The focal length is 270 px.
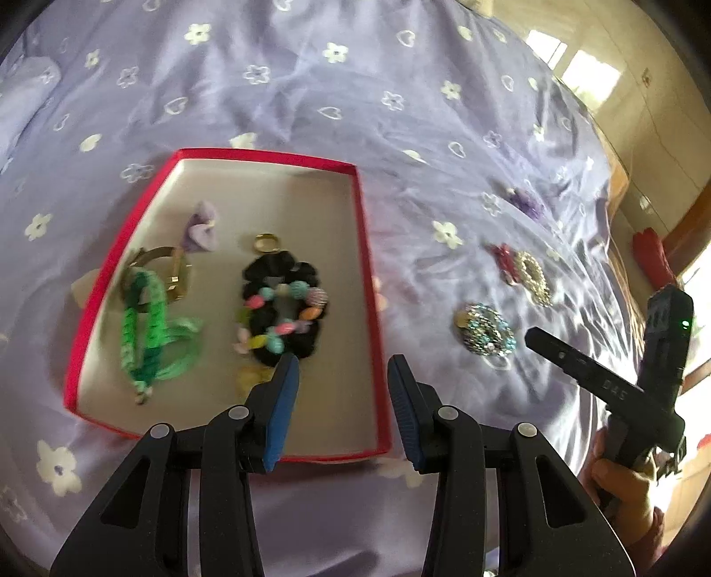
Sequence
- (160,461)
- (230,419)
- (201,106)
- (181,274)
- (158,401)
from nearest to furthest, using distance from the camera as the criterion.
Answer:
1. (160,461)
2. (230,419)
3. (158,401)
4. (181,274)
5. (201,106)

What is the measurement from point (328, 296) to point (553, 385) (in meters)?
0.255

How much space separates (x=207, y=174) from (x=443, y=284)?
0.281 m

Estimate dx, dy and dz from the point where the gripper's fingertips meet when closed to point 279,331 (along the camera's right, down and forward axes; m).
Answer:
(-0.039, -0.010, 0.038)

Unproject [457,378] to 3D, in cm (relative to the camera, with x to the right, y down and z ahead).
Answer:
(9.3, 7.0, 20.2)

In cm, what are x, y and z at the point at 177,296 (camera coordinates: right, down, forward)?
(-12.3, 0.3, 17.8)

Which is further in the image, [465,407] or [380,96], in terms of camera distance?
[380,96]

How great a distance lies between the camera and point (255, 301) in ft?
0.584

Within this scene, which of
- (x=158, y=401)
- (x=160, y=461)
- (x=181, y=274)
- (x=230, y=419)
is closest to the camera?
(x=160, y=461)

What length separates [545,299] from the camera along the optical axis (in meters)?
0.307

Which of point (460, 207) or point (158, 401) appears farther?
point (460, 207)

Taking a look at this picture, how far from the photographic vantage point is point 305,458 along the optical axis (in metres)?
0.131

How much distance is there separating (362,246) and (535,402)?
0.225 m

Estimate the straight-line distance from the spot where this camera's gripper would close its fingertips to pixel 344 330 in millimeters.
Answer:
74

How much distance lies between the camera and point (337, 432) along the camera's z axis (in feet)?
0.521

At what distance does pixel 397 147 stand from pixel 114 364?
0.427m

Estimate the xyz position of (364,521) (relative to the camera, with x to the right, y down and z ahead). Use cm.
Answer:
(1.1, 11.5, 10.2)

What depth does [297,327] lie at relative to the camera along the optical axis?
0.176 m

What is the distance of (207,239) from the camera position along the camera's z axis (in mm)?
211

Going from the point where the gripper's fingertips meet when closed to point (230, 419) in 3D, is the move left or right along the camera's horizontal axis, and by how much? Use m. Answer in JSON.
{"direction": "left", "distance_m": 0.034}

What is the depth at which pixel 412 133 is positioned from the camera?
40.7 centimetres

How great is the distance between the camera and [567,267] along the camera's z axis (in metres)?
0.355

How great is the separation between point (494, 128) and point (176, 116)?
60.2 centimetres

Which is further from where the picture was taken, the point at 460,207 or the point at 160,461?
the point at 460,207

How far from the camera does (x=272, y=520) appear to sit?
0.099m

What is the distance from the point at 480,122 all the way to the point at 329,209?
0.447 meters

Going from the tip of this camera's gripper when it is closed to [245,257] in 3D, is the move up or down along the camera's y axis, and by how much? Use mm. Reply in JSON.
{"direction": "up", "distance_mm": 64}
